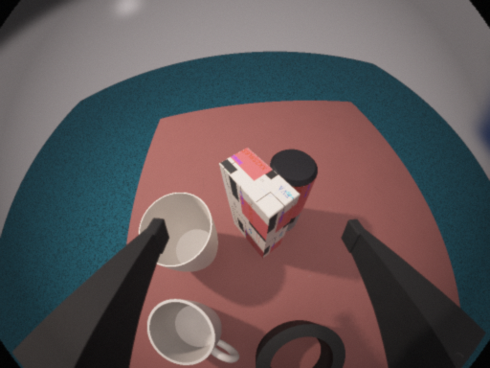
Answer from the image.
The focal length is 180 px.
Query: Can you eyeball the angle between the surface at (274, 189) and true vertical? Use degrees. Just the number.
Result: 90
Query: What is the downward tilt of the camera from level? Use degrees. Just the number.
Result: 54
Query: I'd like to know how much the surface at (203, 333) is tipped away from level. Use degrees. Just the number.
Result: 0
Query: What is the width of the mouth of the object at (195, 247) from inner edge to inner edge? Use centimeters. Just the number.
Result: 9.0
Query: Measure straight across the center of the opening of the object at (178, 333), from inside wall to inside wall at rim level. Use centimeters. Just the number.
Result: 7.4
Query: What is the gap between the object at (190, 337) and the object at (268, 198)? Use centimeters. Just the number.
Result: 10.2
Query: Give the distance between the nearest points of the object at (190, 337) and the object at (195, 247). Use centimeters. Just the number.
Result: 3.4
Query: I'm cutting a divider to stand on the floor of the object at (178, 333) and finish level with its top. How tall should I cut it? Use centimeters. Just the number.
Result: 6.5
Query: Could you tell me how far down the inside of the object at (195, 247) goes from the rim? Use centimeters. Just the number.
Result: 9.0
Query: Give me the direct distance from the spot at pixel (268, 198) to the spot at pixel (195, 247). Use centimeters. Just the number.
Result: 17.2
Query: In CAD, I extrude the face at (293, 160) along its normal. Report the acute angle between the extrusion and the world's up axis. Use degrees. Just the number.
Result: 0
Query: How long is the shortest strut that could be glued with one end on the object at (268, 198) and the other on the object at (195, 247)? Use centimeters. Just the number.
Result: 2.9
